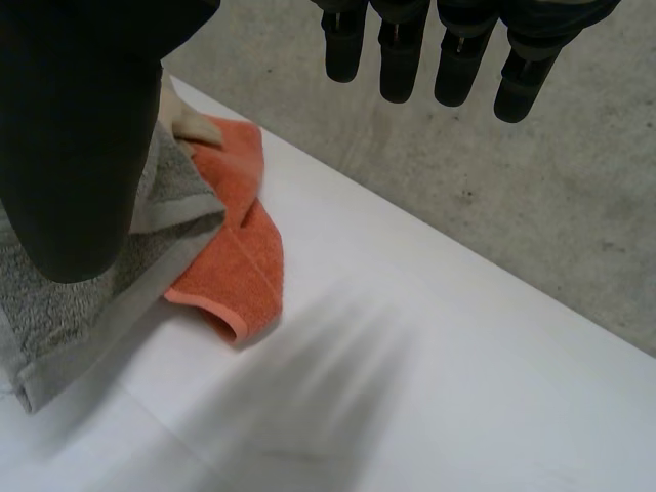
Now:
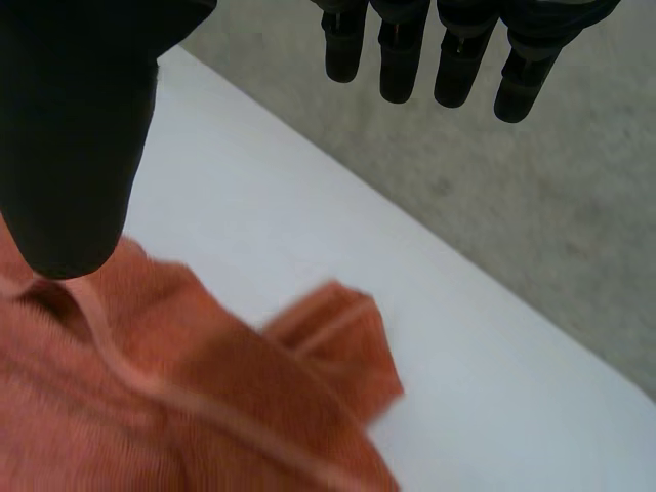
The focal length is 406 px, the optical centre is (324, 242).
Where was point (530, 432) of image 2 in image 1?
[610, 434]
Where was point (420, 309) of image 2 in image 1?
[470, 316]
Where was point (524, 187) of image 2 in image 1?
[550, 188]
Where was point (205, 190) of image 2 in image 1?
hidden
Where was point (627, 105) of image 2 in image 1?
[647, 98]
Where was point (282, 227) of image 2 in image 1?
[321, 245]
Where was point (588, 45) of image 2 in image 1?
[600, 45]
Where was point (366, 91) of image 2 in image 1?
[381, 111]
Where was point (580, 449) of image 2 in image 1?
out of view
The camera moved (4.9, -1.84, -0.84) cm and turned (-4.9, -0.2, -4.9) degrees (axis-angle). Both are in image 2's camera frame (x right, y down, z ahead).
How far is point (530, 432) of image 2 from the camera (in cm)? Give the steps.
Same point in image 1: (610, 434)
Lens distortion: small
Without the rotation = (610, 434) rotated by (4.9, 0.2, 4.9) degrees = (586, 416)
Disparity in x = 586 - 530 = 56 px
Pixels from centre = 586 - 324 = 262 px
Depth = (focal length · move right - pixels from centre · move ahead) / disparity = (406 · 4.9 - 262 · (-0.84)) / 56 = (1989.4 - (-220.08)) / 56 = 2209.48 / 56 = 39.5 cm
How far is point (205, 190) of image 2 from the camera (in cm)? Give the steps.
Same point in image 1: hidden, so can't triangulate
Depth by eye ≈ 46.2 cm
